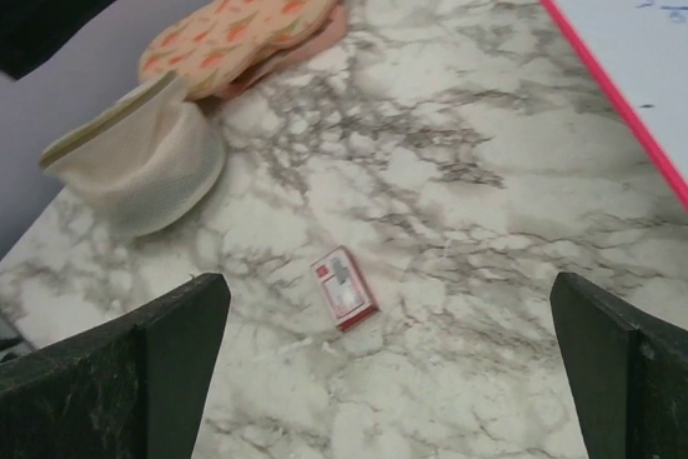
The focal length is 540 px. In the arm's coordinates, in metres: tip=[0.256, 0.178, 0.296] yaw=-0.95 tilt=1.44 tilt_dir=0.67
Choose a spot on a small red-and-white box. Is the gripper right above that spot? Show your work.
Small red-and-white box: pixel (335, 270)
Where the gripper would land: (536, 441)
Gap right in the picture ≈ -0.154 m
Gap up in the picture ≈ 0.149 m
Picture right, in the arm's axes = (cos(yaw), sin(yaw)) = (cos(-0.95), sin(-0.95)) = (0.582, -0.813)
Picture up, in the arm's axes = (-sin(yaw), cos(yaw)) = (0.813, 0.582)
Move = gap right × picture right + gap up × picture up = -0.154 × (0.582, -0.813) + 0.149 × (0.813, 0.582) = (0.032, 0.212) m
Target = tip + move = (0.256, 0.178) + (0.032, 0.212) = (0.288, 0.390) m
Length of the move = √(0.032² + 0.212²) = 0.214 m
Lined up (within 0.02 m)? 0.214 ≥ 0.02, so no
